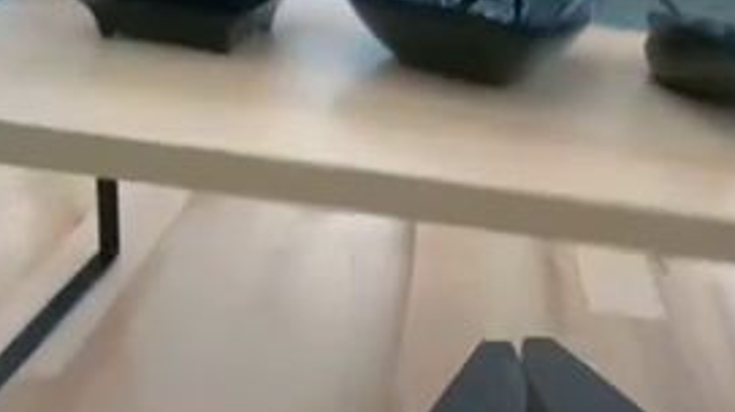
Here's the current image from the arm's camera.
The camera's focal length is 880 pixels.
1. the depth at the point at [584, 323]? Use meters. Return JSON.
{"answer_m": 0.441}
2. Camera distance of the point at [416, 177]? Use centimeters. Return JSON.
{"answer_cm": 21.3}
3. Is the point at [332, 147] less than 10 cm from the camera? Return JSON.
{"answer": false}
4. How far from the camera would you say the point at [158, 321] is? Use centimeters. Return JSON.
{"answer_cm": 41.5}
